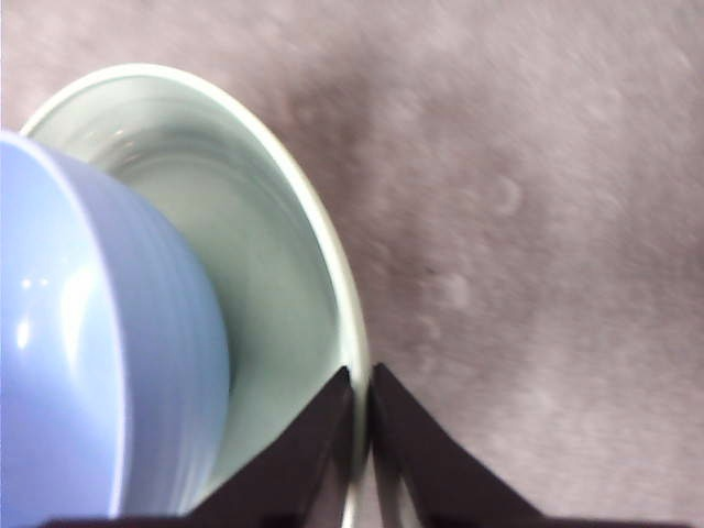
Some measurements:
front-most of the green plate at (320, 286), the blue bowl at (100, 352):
green plate
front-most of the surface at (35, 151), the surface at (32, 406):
surface at (35, 151)
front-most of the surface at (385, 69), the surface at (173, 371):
surface at (173, 371)
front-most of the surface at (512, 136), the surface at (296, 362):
surface at (296, 362)
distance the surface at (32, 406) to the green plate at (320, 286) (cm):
12
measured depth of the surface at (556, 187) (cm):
19
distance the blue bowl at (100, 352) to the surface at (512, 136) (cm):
18
